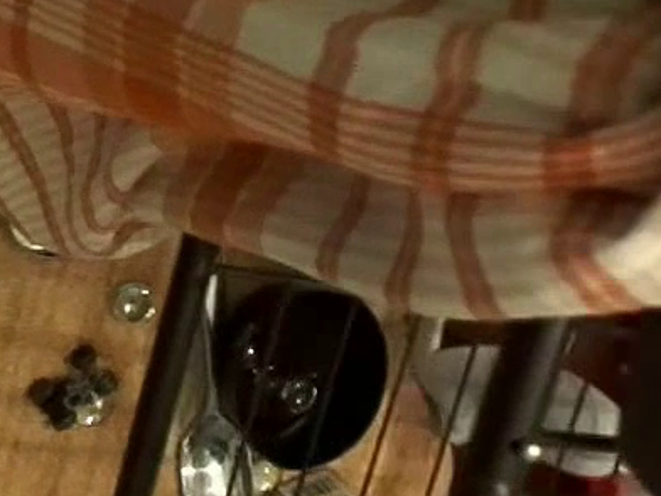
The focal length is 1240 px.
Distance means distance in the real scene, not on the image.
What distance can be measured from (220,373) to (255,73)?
1.087 ft

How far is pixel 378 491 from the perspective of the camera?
0.699 m

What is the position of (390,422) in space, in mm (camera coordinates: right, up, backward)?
(29, -92, -681)

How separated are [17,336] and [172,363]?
14.9 centimetres

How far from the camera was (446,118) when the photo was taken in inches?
10.88

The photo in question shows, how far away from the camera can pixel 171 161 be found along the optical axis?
0.409 metres

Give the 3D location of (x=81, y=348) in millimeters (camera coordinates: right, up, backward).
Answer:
(-119, -49, -588)

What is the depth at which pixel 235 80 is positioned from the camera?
0.310 meters

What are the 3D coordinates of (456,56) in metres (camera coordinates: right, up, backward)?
(0.025, 0.040, -0.271)

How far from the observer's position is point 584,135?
0.849ft

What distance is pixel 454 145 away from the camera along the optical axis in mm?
273

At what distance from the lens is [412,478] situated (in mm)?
708

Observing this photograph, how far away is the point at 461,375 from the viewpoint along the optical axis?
2.144 feet

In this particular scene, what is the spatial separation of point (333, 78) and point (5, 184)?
0.249m

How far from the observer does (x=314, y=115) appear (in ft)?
0.965
